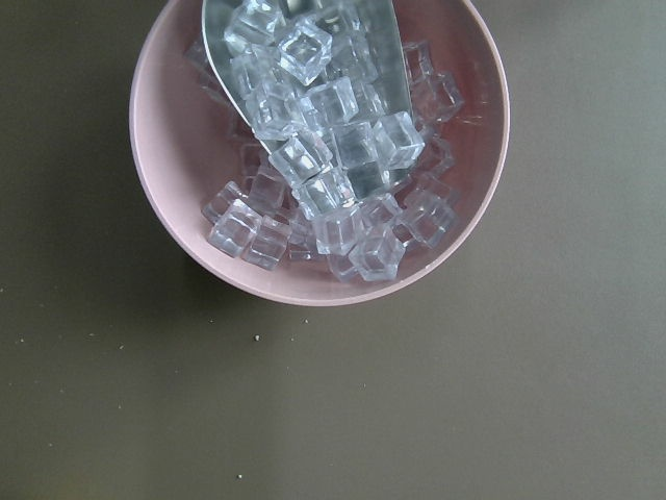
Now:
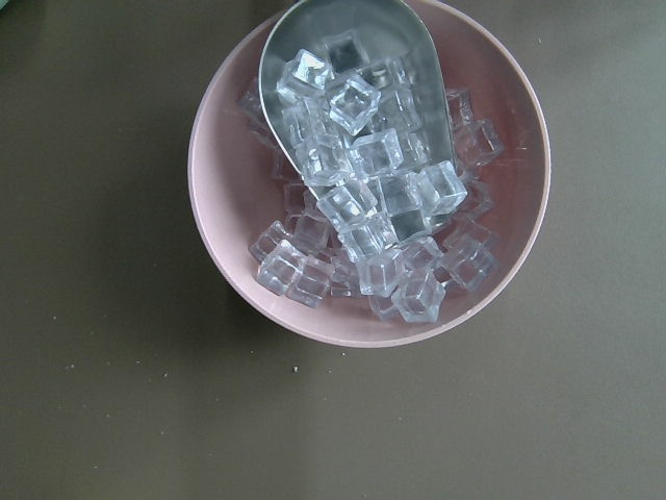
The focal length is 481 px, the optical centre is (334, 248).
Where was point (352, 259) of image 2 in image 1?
[307, 217]
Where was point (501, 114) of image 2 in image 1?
[460, 65]
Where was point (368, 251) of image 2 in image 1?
[325, 210]
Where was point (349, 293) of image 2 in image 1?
[309, 256]
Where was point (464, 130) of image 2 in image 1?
[424, 85]
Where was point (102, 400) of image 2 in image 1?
[55, 375]
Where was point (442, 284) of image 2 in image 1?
[403, 244]
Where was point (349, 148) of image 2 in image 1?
[301, 97]
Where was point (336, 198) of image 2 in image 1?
[289, 151]
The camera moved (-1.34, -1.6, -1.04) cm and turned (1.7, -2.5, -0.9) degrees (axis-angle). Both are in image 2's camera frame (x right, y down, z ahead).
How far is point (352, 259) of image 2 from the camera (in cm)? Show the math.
Same point in image 1: (307, 217)
Lens distortion: small
With the camera's turn undone = (307, 217) rotated by (-1.7, 2.5, 0.9) degrees = (328, 231)
Shift in y = 231 - 259 = -28 px
Pixels from centre = 231 - 248 = -17 px
Depth = (focal length × move down - pixels from centre × move ahead) / shift = (481 × (-1.6) - (-17) × (-1.04)) / (-28) = (-769.6 - 17.68) / (-28) = -787.28 / (-28) = 28.1 cm
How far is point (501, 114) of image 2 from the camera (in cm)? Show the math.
Same point in image 1: (460, 65)
Lens distortion: small
With the camera's turn undone = (460, 65) rotated by (-1.7, 2.5, 0.9) degrees = (484, 81)
Shift in y = 81 - 114 = -33 px
Pixels from centre = 81 - 248 = -167 px
Depth = (focal length × move down - pixels from centre × move ahead) / shift = (481 × (-1.6) - (-167) × (-1.04)) / (-33) = (-769.6 - 173.68) / (-33) = -943.28 / (-33) = 28.6 cm
